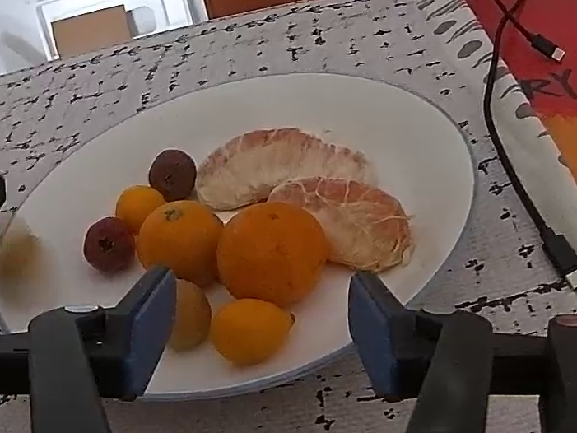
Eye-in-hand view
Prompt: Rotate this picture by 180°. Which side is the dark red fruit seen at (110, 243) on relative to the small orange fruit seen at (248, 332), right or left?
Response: right

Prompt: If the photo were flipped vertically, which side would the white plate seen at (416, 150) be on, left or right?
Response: right

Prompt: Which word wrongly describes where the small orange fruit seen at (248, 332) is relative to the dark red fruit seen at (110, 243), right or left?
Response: left

